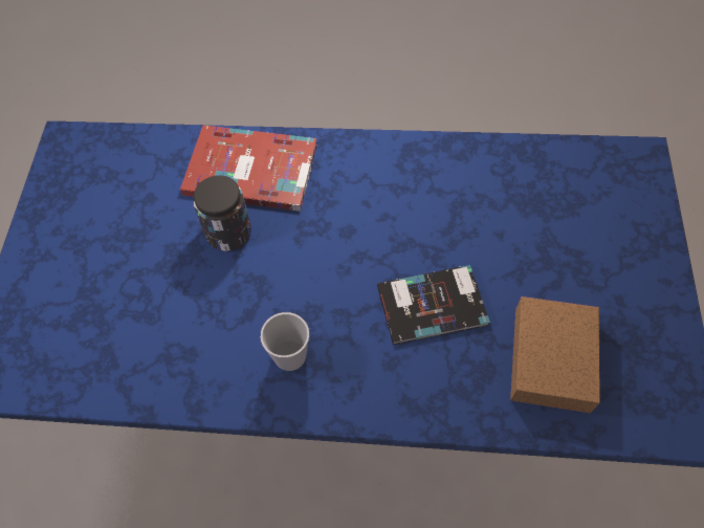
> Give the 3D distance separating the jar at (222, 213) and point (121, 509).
approx 1.2 m
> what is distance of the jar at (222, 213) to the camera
1.2 m or so.
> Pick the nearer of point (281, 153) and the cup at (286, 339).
It's the cup at (286, 339).
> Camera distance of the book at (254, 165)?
Approximately 1.4 m.
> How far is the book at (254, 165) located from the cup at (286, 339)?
Approximately 0.4 m.
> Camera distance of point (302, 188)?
That's 1.4 m.
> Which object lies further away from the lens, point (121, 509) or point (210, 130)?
Point (121, 509) is the farther one.
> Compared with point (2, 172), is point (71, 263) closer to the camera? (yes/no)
yes
